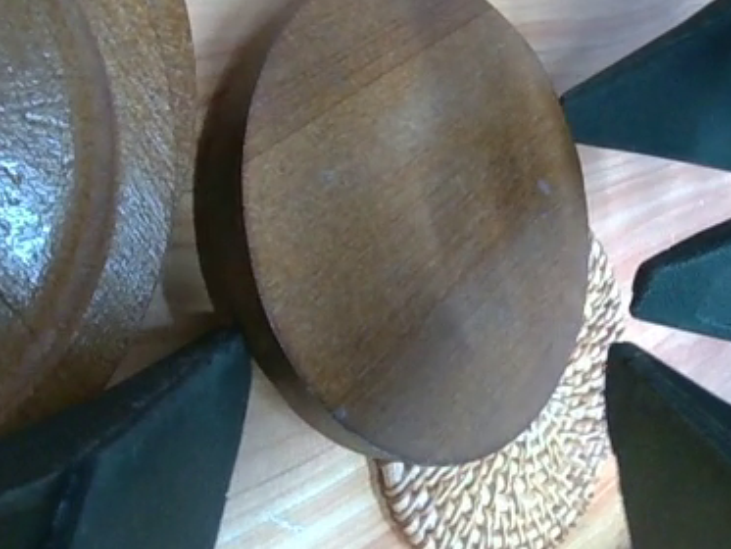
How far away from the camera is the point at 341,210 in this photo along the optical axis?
144 millimetres

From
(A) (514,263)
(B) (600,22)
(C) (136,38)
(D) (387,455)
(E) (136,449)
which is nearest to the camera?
(E) (136,449)

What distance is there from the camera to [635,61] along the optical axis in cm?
19.6

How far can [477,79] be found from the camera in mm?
172

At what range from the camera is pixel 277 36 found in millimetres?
137

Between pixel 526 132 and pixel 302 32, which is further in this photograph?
pixel 526 132

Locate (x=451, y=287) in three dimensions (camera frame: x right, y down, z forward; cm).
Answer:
(1.9, 0.3, 16.5)

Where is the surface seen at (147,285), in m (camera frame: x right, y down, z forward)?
(-0.033, 0.002, 0.121)

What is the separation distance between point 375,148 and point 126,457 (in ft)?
0.262

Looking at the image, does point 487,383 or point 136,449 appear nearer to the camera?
point 136,449

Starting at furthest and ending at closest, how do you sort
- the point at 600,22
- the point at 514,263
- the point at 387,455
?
the point at 600,22
the point at 514,263
the point at 387,455

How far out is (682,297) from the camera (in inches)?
5.51

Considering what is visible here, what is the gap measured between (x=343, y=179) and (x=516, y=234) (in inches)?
2.14

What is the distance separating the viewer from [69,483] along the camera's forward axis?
0.261ft

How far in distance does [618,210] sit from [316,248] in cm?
14.4

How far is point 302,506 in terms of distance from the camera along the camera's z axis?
0.555ft

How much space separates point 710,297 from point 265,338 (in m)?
0.083

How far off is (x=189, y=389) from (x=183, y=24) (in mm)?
61

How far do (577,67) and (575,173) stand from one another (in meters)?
0.048

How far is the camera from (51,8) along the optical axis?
10.6cm

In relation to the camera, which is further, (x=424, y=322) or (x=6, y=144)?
(x=424, y=322)

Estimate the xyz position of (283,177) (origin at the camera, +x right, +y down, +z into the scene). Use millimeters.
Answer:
(-14, -17, 135)

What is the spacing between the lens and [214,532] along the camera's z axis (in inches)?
5.17
